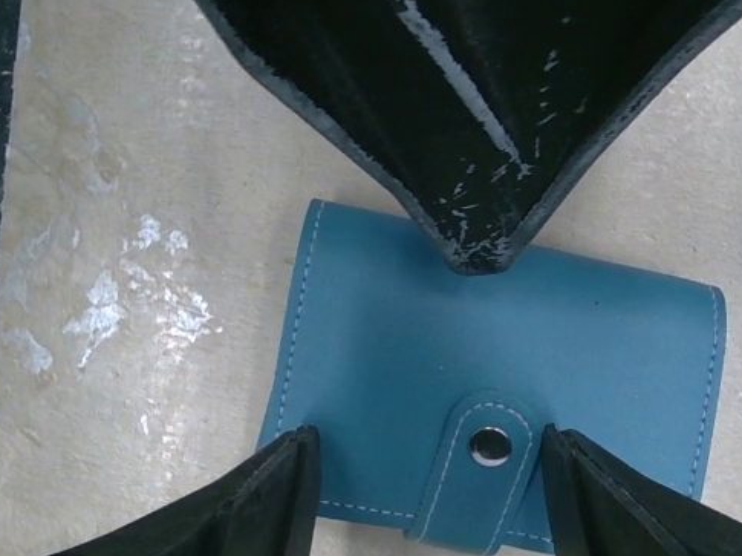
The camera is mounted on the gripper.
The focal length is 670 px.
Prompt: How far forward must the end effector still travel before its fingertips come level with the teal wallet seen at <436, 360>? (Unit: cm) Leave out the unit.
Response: 2

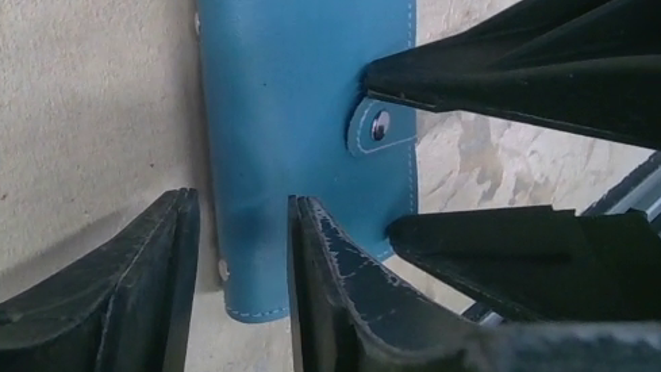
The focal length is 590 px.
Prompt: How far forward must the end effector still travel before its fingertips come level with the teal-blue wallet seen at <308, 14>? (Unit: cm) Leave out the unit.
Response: 5

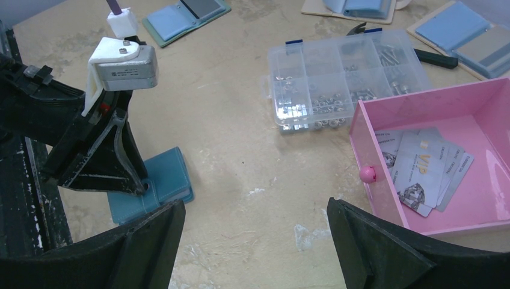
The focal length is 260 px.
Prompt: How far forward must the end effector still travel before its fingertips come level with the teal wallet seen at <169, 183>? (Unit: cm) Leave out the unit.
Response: 13

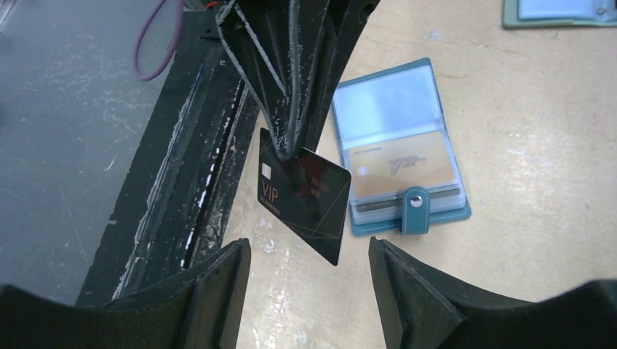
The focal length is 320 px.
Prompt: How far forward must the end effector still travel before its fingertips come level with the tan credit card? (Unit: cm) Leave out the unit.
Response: 13

